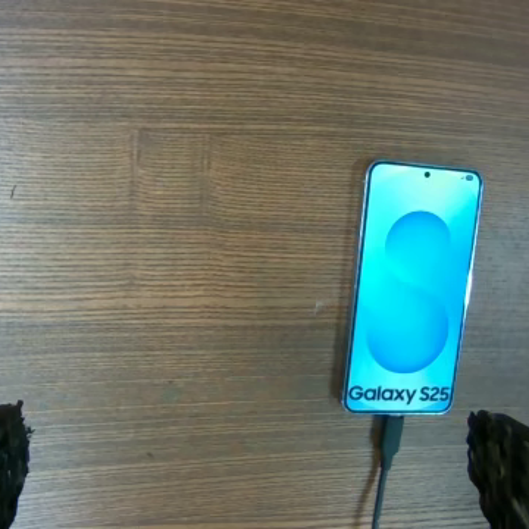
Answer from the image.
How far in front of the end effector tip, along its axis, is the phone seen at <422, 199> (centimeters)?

Around 18.5 cm to go.

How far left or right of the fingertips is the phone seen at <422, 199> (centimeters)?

Approximately 9.2 cm right.

